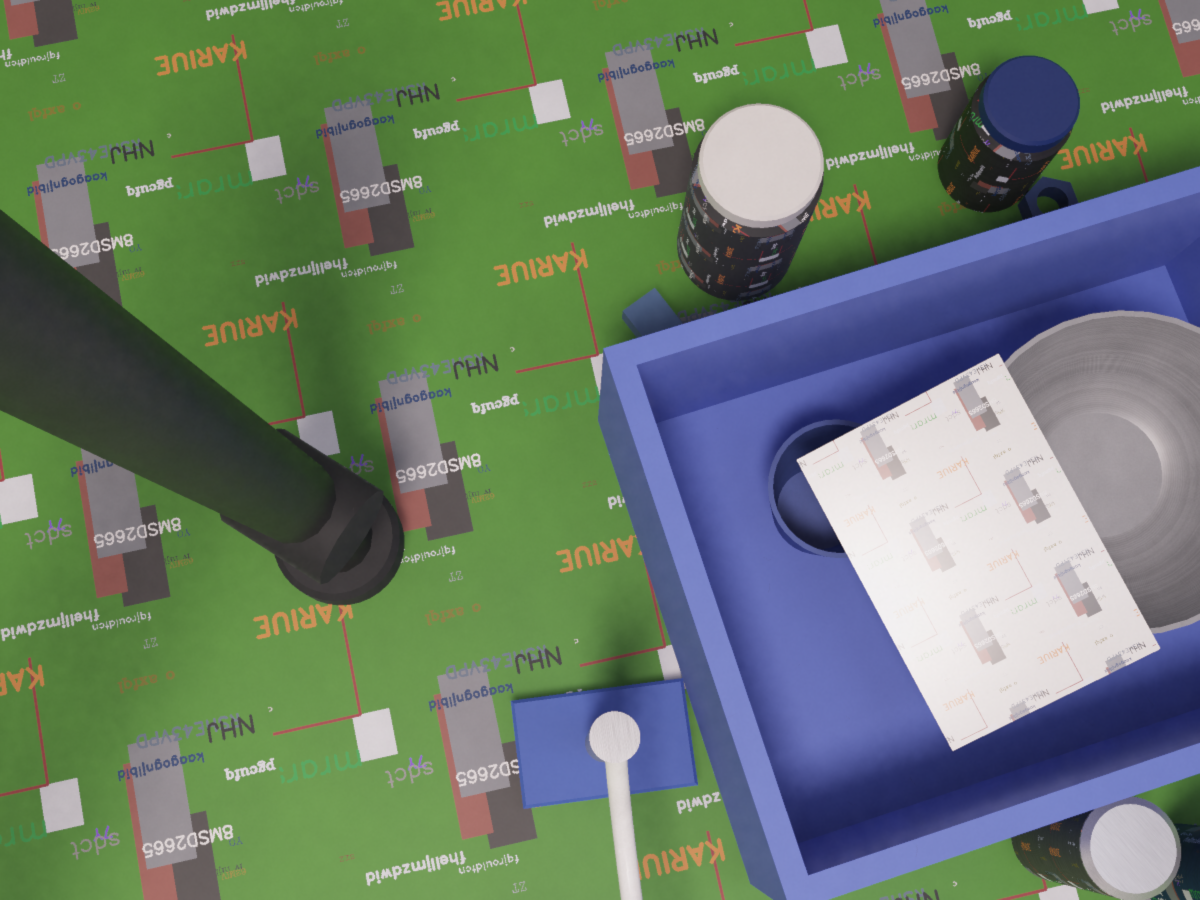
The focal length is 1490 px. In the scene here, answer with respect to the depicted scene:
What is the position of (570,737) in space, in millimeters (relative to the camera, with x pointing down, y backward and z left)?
(173, -899, 18)

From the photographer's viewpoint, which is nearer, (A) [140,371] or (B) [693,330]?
(A) [140,371]

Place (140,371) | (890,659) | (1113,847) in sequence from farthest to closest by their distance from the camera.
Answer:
(890,659)
(1113,847)
(140,371)

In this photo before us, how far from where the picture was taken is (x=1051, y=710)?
0.920 meters

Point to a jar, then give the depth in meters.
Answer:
[1008, 133], 0.880 meters

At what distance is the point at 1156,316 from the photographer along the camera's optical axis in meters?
0.814

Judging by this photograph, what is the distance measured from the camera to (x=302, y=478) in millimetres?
683

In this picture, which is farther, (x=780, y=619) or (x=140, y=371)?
(x=780, y=619)

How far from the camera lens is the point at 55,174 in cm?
98.1

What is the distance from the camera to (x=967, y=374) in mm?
799

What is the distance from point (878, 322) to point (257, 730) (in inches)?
17.60

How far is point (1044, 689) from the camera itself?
0.794m

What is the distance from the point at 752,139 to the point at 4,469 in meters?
0.508

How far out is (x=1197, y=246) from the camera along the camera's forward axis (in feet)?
3.058

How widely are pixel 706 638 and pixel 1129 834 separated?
24.6cm

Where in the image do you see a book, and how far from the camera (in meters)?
(977, 553), 0.799 meters

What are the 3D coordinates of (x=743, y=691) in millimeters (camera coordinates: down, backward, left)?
(122, -753, -72)

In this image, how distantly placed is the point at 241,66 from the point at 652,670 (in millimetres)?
484

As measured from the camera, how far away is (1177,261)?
3.157ft
